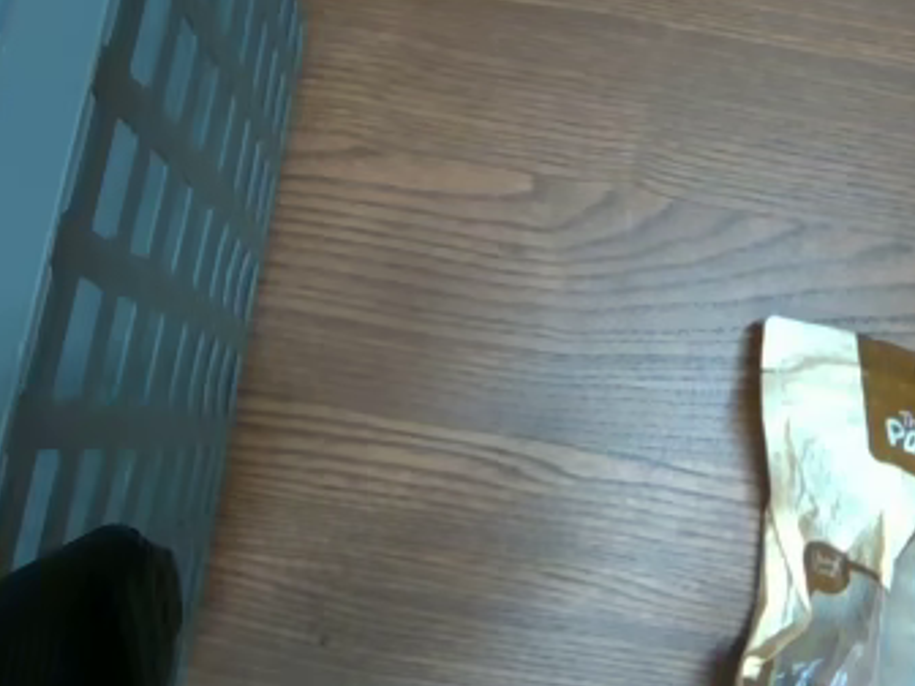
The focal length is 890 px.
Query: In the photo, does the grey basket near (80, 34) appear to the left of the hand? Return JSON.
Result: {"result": true}
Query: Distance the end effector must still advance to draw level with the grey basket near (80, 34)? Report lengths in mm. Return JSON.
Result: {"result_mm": 92}
